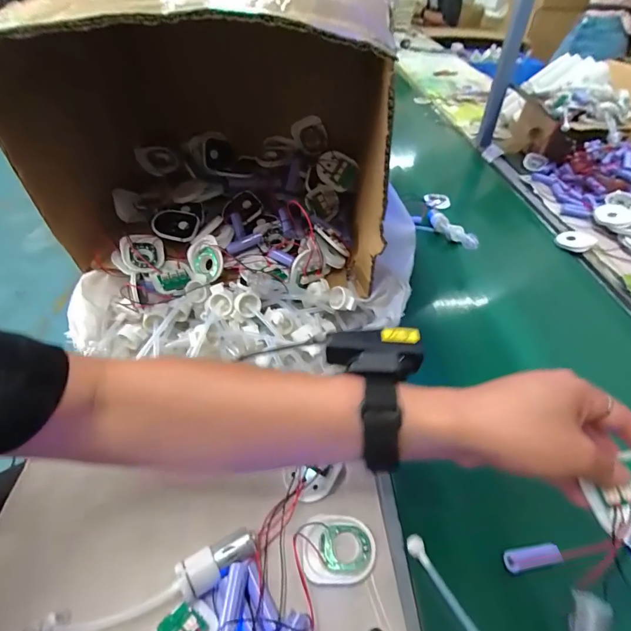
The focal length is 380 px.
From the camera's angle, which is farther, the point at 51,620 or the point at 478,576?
the point at 478,576

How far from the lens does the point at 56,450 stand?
25.5cm

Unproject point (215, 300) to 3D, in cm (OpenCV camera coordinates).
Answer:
(-11.2, -1.7, 42.4)

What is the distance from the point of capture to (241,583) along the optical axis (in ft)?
0.92

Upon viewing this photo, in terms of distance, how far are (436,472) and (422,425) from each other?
6.59 inches

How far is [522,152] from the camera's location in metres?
1.01

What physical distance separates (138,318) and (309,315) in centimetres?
20.8

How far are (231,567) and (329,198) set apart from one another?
1.538ft

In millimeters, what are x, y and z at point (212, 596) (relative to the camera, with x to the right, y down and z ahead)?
(-77, 212, 287)

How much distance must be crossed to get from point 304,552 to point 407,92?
223.6 centimetres

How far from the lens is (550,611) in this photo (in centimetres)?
31.1

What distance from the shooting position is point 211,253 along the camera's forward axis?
18.76 inches

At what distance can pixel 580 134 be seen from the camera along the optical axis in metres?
0.84

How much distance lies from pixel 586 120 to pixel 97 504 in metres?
1.17

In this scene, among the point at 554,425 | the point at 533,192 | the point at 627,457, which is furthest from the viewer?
the point at 533,192

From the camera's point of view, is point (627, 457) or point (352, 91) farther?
point (352, 91)

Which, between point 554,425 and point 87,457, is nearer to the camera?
point 554,425

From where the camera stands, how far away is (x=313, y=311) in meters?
0.45

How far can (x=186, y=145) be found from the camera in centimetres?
61.6

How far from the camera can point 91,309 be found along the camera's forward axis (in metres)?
0.46

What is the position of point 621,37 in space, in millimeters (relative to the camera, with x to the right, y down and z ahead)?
(1484, -1347, 1843)

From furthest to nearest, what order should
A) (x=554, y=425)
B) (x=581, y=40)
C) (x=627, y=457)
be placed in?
(x=581, y=40)
(x=627, y=457)
(x=554, y=425)

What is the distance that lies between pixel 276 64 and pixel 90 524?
499 millimetres
